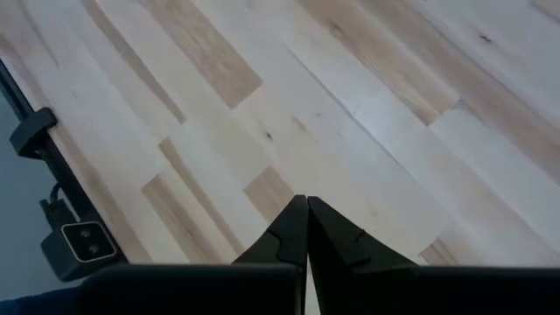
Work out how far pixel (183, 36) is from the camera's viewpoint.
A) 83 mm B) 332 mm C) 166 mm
B
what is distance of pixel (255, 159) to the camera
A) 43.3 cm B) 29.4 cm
B
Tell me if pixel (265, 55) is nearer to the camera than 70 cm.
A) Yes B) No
A
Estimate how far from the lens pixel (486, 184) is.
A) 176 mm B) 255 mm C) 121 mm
B
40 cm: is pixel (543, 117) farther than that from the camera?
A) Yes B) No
B
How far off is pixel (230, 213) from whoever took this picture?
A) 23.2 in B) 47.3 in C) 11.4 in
C
